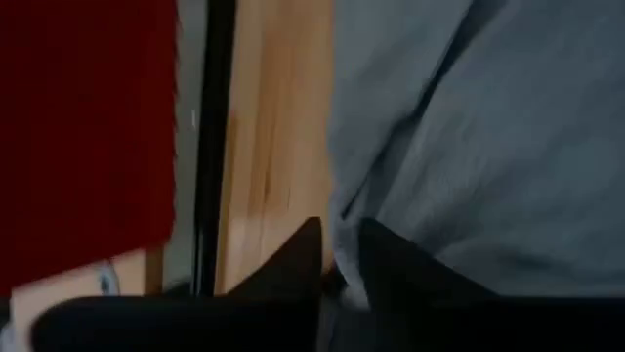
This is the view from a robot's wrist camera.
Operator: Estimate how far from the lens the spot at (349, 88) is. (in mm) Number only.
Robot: 228
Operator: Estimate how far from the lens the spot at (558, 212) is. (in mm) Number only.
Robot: 168
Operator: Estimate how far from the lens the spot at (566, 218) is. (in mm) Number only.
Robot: 167
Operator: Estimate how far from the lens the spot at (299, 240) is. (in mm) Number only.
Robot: 90
